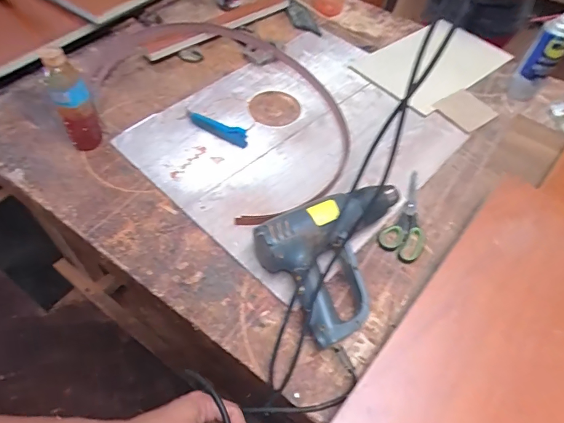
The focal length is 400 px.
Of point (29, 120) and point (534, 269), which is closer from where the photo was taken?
point (534, 269)

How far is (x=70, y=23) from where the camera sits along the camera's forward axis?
1043mm

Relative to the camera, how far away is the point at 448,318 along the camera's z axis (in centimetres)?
52.1

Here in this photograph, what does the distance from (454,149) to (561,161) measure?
0.179 meters

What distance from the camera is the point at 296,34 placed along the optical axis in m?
1.019

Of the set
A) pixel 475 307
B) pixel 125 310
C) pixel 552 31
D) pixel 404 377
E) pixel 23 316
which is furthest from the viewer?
pixel 23 316

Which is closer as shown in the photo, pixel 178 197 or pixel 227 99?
pixel 178 197

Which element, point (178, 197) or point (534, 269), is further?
point (178, 197)

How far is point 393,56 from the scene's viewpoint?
99.5cm

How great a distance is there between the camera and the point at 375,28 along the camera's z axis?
41.61 inches

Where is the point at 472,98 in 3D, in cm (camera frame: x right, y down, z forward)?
(41.8, -24.8, 89.0)

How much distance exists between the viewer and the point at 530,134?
2.758 feet

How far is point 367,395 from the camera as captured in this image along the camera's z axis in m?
0.469

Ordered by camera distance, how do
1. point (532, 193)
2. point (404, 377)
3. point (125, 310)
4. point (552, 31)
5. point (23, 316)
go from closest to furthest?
point (404, 377), point (532, 193), point (552, 31), point (125, 310), point (23, 316)

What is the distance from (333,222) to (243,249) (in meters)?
0.153

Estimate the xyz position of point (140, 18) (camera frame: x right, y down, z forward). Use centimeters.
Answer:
(-35.8, -48.8, 102.2)

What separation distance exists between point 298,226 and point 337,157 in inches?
8.54

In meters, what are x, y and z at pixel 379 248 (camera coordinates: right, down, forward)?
(0.159, 0.060, 0.663)

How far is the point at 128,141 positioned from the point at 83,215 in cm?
18.4

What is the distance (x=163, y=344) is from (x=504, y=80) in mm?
1241

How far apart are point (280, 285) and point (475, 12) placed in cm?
96.1

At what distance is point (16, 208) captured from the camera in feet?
3.604

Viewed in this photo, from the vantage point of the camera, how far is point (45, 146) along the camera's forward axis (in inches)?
30.33
